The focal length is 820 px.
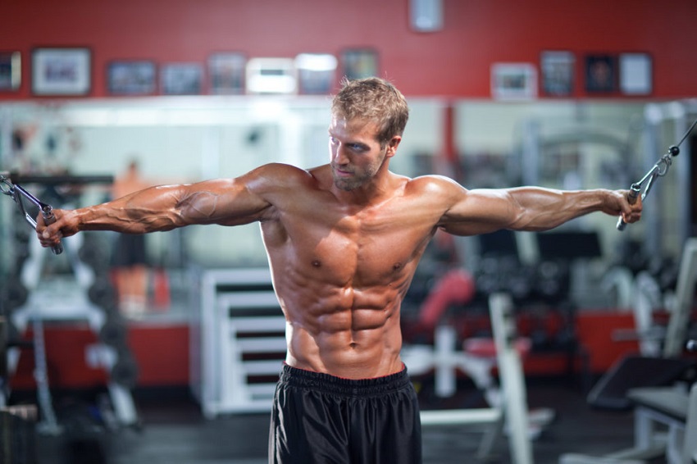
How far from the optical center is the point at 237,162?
5.91 m

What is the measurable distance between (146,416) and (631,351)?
3392 millimetres

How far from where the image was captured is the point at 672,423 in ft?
10.2

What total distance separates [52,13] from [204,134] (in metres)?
1.29

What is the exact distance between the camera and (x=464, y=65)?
5863 mm

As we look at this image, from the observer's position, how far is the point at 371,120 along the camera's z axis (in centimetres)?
194

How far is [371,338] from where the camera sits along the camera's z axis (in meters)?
2.11

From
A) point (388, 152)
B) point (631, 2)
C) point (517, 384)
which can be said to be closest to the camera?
point (388, 152)

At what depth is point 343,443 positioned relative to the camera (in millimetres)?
2010

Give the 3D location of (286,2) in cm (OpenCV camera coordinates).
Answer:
(-43, -160, 570)

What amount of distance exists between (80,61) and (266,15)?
130cm

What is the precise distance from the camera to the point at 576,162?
20.5ft

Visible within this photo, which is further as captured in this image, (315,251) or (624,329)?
(624,329)

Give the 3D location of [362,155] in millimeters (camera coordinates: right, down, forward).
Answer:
(34, -183, 1946)

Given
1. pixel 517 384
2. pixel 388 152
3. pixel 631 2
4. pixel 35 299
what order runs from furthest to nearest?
pixel 631 2 > pixel 35 299 > pixel 517 384 > pixel 388 152

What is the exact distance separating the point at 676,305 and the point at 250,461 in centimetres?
217

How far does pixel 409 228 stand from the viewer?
2.10m

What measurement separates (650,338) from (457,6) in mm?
2663

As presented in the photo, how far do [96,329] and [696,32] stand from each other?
4.73 metres

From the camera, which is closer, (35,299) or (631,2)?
(35,299)

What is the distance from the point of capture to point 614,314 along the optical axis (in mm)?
5895

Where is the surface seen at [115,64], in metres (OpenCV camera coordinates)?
(-1.59, -1.14, 5.57)
